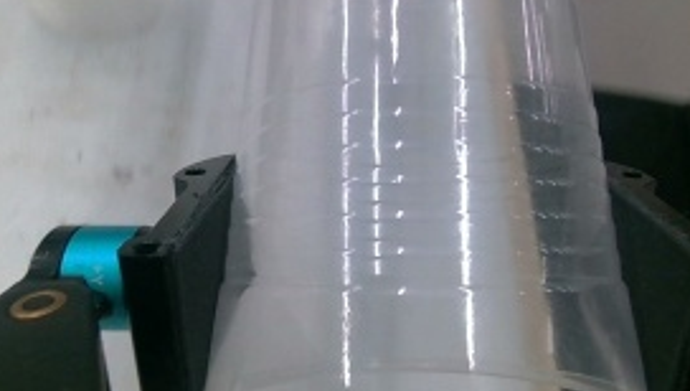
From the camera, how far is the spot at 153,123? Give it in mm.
245 millimeters.
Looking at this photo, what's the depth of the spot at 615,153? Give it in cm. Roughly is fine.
31 centimeters.
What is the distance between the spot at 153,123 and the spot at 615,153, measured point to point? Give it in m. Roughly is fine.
0.25 meters.
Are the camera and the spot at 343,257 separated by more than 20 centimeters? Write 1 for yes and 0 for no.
0
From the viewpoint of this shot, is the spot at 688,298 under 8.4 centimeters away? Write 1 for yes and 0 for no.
1
